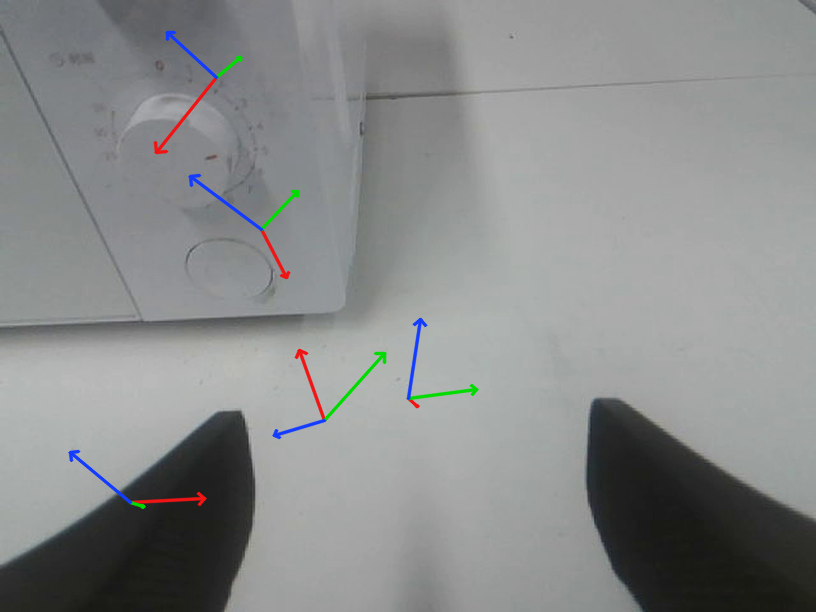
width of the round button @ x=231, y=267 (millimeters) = 37
